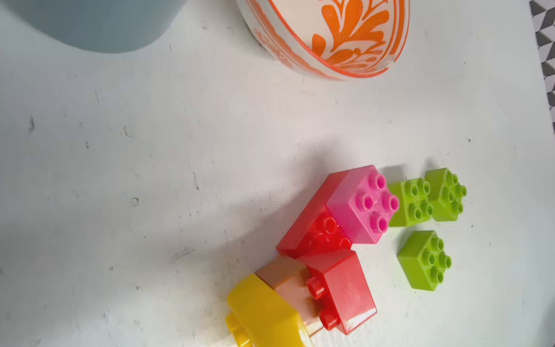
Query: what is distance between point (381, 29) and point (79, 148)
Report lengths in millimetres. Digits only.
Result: 178
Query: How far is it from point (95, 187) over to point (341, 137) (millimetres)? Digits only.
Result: 161
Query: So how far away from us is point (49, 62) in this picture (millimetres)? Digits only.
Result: 149
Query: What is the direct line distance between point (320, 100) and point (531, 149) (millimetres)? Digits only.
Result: 396
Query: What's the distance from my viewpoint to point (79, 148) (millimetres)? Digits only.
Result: 151
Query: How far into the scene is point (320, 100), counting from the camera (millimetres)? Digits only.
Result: 239
